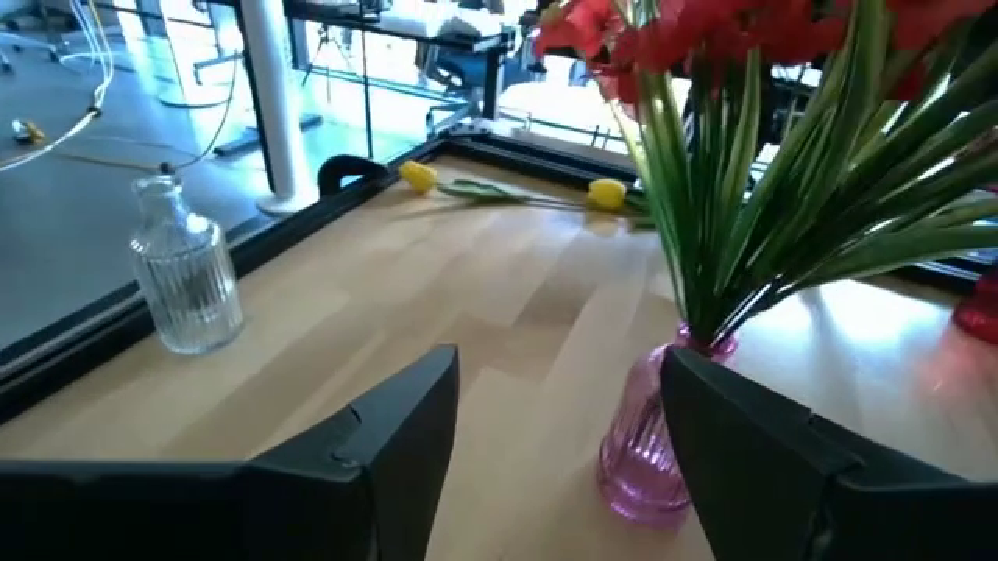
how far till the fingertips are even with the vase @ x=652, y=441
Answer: approximately 136 mm
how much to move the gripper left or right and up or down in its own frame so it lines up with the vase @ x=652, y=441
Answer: right 71 mm and down 120 mm
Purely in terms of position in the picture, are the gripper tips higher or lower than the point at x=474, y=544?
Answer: higher
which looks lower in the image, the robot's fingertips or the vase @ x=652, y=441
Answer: the vase @ x=652, y=441
